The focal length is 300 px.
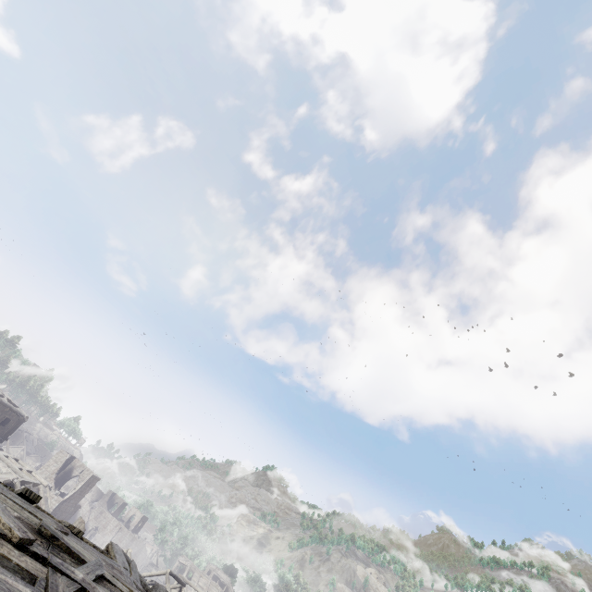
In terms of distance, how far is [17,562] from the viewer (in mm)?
4773

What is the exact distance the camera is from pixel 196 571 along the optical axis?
55188mm

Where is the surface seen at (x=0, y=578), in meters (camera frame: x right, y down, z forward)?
(-3.95, 3.78, 3.96)

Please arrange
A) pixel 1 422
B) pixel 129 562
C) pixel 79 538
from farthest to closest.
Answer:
pixel 1 422, pixel 129 562, pixel 79 538

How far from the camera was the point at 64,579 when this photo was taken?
518 cm

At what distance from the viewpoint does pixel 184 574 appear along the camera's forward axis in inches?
2088

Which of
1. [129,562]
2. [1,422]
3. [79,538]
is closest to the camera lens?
[79,538]

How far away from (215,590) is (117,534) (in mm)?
31045

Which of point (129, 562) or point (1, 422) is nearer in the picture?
point (129, 562)

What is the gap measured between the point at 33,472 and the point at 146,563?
53.7 meters

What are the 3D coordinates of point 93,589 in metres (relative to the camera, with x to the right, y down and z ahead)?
(-3.76, 5.46, 5.50)

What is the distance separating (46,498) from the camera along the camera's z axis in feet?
106

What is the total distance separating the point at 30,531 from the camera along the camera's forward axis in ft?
19.6

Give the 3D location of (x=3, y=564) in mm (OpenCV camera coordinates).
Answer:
(-4497, 4128, 4547)

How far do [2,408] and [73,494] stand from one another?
17.9 m

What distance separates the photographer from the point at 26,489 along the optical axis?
276 inches

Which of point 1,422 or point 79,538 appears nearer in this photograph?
point 79,538

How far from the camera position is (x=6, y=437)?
38.0 meters

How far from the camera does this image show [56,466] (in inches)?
1729

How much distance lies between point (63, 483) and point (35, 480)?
2099 centimetres

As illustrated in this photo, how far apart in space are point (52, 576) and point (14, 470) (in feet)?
122

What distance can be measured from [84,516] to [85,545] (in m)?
79.2
